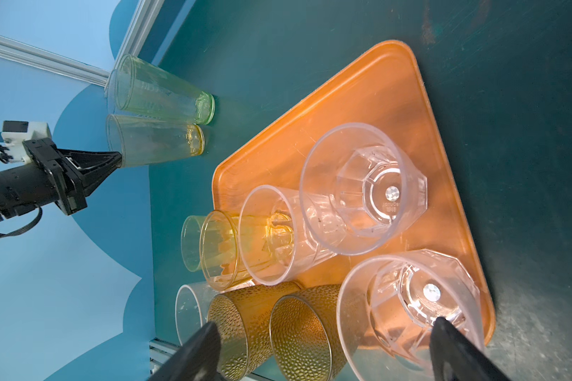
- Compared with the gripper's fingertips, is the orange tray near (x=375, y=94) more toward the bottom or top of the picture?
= top
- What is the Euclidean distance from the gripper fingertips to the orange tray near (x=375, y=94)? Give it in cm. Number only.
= 22.7
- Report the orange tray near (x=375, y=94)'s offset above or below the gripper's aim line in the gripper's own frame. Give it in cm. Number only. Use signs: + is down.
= -6.3
